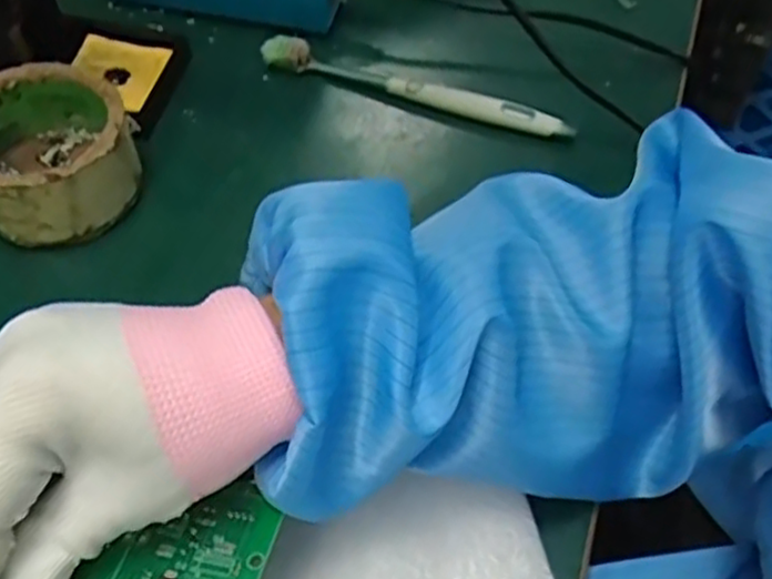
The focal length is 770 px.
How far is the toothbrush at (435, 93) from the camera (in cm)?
44.8
